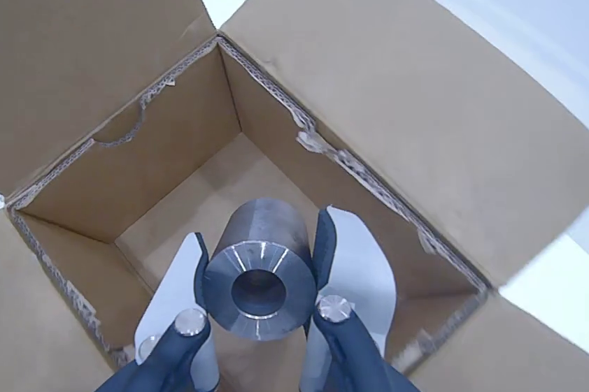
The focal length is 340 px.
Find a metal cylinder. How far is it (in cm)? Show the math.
Location: (259, 288)
Edges: (206, 269), (313, 269)
Size in pixels = 313 − 206 = 107 px
Real size ≈ 3.4 cm
Distance from the camera = focal length × real size / size in pixels = 340 × 3.4 / 107 = 10.8 cm
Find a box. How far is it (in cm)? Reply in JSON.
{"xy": [75, 75], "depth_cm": 25.8}
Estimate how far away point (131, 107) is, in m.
0.292
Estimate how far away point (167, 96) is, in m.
0.308
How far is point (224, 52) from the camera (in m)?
0.295
